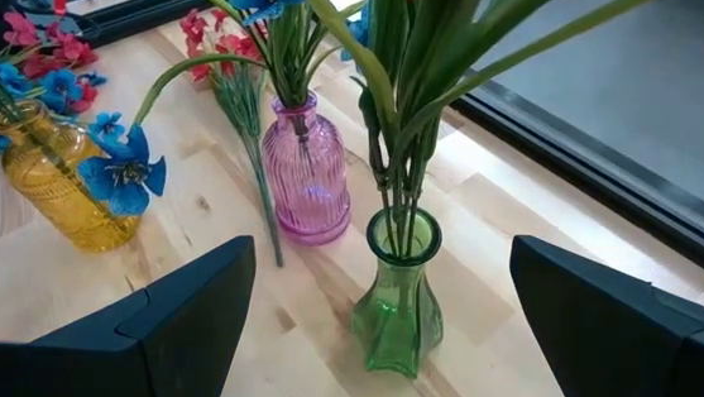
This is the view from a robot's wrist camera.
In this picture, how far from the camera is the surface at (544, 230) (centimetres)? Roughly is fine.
The camera is 35 cm from the surface at (544, 230).
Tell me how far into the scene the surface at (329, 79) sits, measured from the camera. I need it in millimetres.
Somewhere near 505 mm.
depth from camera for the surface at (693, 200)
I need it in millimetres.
Close to 1425 mm.
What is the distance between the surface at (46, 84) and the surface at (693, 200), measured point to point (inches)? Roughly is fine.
Approximately 72 in.
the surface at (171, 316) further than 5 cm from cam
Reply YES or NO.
YES
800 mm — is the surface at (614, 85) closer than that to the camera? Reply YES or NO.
NO
